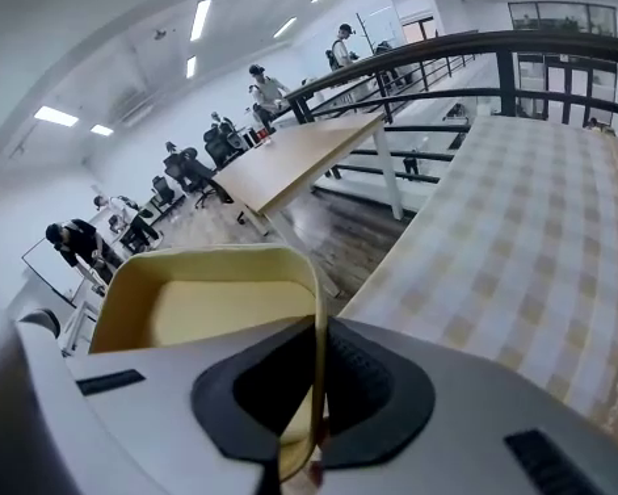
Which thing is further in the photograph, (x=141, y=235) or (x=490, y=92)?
(x=141, y=235)

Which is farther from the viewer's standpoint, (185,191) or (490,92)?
(185,191)

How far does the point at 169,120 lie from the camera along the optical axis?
439.1 centimetres

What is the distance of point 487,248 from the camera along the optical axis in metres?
0.241

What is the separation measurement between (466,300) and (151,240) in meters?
5.451

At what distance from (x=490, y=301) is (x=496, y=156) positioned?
14.30 inches

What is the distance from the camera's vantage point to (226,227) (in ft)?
8.563

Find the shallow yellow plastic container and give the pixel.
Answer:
(206, 313)

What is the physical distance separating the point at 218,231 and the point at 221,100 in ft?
16.036

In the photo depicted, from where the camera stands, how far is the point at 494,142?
34.5 centimetres

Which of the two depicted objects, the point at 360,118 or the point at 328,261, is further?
the point at 328,261

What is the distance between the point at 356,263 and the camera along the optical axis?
4.250 ft

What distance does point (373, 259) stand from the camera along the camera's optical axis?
1.247 m

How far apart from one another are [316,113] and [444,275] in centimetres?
159.7

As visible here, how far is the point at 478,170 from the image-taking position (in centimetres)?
32.8

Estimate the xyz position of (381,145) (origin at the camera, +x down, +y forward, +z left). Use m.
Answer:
(-0.554, 0.949, -0.394)

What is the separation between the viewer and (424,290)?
26.0cm

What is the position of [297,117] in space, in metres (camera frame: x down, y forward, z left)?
(-1.169, 1.562, 0.121)
